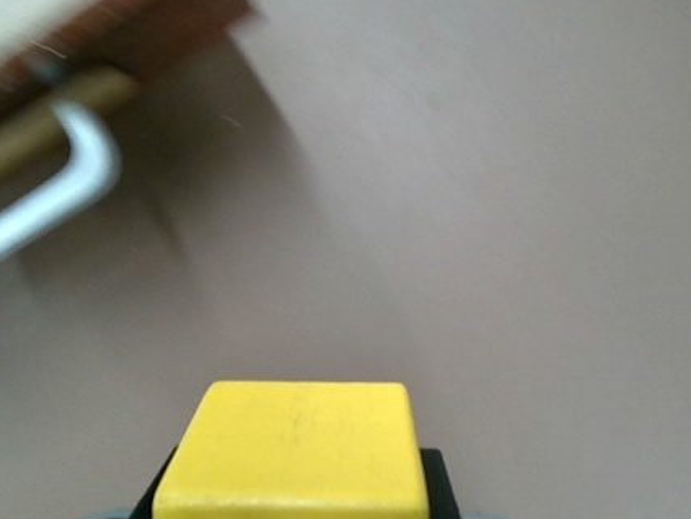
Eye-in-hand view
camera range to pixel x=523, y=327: 359 mm.
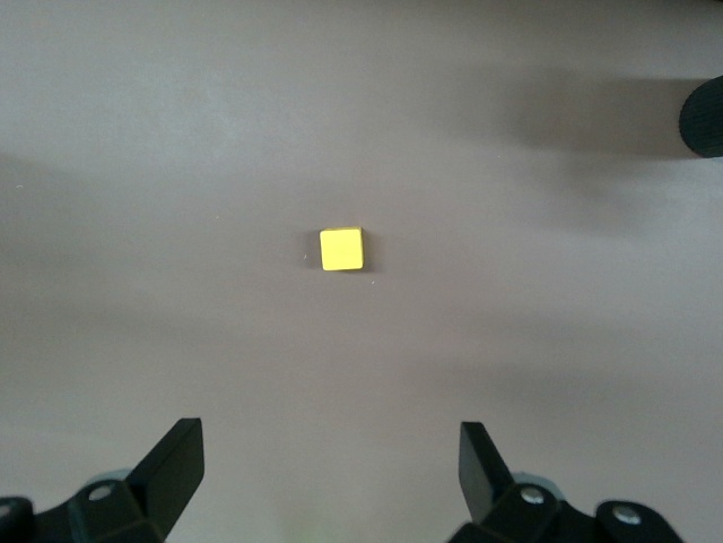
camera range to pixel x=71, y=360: 638 mm.
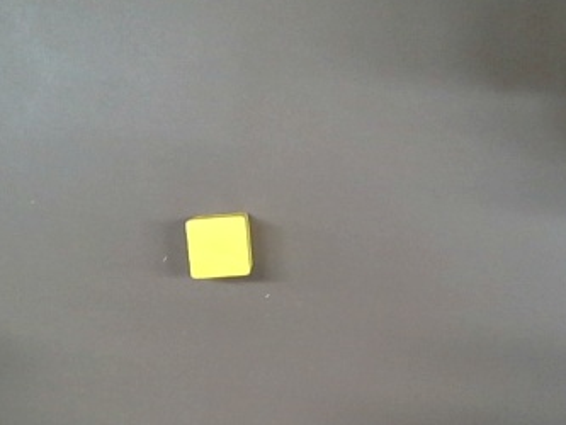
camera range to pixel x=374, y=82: 581 mm.
